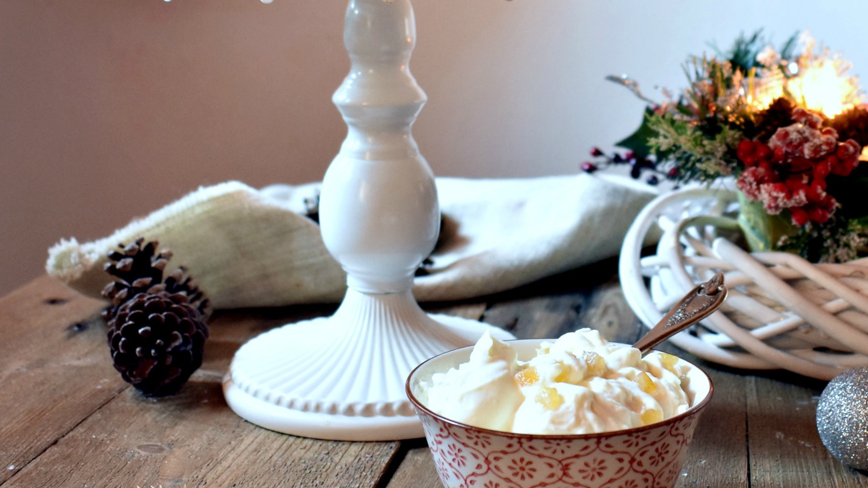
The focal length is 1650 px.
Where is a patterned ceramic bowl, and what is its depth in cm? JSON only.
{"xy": [556, 475], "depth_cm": 65.6}
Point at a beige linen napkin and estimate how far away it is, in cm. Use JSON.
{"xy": [301, 265], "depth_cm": 98.1}
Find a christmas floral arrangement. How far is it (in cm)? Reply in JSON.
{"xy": [839, 137], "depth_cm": 88.1}
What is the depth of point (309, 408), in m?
0.819
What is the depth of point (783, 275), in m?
0.840
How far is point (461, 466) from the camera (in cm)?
66.9
